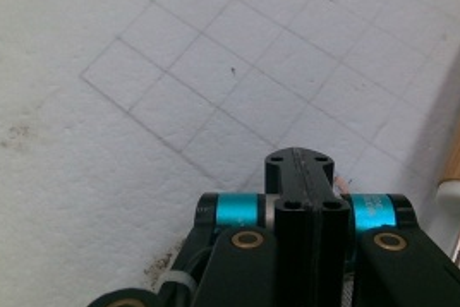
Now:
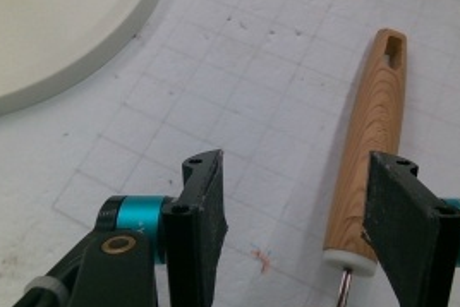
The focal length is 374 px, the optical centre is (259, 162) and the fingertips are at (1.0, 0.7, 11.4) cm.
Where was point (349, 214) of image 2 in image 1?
out of view
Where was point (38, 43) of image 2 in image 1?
out of view
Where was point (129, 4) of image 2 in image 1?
out of view
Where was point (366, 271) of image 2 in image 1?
out of view
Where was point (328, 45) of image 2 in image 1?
out of view
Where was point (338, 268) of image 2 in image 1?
[458, 211]
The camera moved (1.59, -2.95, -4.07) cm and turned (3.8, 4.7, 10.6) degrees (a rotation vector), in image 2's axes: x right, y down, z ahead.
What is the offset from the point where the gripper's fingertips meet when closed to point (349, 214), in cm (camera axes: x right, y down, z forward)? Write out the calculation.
In image 1: out of view, so can't triangulate
Depth ≈ 14.0 cm
Right of the camera = (x - centre x) · depth / focal length = (349 - 259) · 14.0 / 374 = 3.4 cm
Down from the camera = (y - centre y) · depth / focal length = (214 - 162) · 14.0 / 374 = 1.9 cm
From the fingertips = (right, down, depth) - fingertips = (3.4, 1.9, 14.0) - (1.0, 0.7, 11.4) = (2.4, 1.2, 2.6) cm
Between the fingers? no
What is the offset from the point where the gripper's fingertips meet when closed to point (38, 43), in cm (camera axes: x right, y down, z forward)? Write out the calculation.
In image 1: out of view, so can't triangulate
Depth ≈ 18.8 cm
Right of the camera = (x - centre x) · depth / focal length = (38 - 259) · 18.8 / 374 = -11.1 cm
Down from the camera = (y - centre y) · depth / focal length = (43 - 162) · 18.8 / 374 = -6.0 cm
From the fingertips = (right, down, depth) - fingertips = (-11.1, -6.0, 18.8) - (1.0, 0.7, 11.4) = (-12.1, -6.7, 7.4) cm
Between the fingers? no
